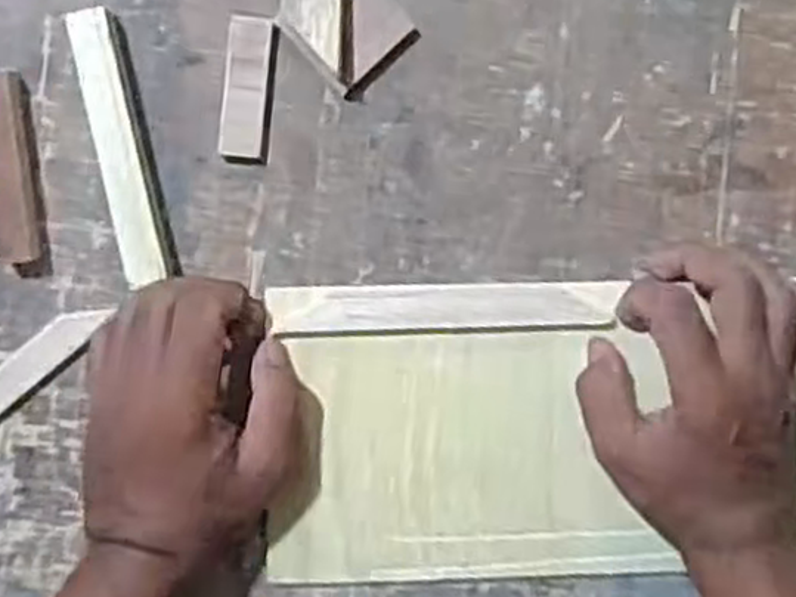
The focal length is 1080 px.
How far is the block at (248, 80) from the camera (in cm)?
51.7
